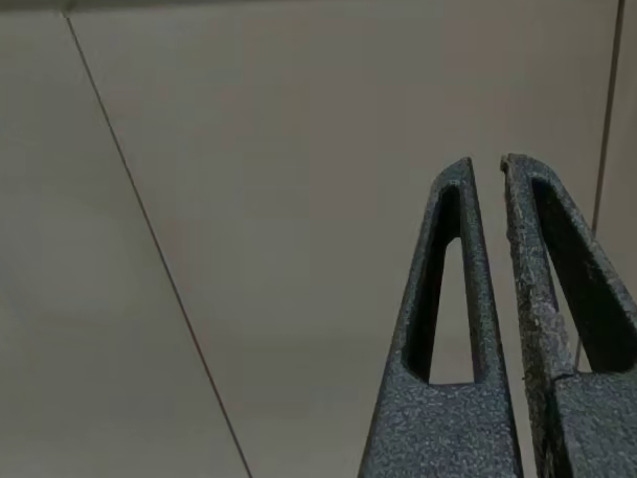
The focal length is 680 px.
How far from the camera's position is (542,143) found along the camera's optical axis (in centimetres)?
40.5

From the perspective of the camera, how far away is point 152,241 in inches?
19.70

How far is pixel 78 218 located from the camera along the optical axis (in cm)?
49.4

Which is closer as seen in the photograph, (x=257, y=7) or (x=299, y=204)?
(x=257, y=7)

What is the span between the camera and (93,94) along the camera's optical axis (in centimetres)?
42.6

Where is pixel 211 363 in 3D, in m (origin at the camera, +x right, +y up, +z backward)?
(-0.084, -0.102, -0.589)

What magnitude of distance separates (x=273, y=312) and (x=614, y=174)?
0.275 metres

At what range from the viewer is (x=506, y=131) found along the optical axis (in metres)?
0.403

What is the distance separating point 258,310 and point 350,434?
183 mm

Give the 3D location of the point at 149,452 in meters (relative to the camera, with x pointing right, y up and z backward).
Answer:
(-0.155, -0.201, -0.690)

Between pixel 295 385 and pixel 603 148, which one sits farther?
pixel 295 385

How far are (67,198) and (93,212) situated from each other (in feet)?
0.061

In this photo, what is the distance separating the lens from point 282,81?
15.80 inches

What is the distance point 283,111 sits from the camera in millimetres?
416

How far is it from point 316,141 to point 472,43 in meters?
0.116

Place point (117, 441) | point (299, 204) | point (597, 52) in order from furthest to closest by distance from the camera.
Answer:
point (117, 441)
point (299, 204)
point (597, 52)

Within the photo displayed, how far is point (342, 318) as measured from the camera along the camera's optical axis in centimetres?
53.4

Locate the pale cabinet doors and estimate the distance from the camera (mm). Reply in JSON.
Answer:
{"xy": [361, 162], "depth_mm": 433}
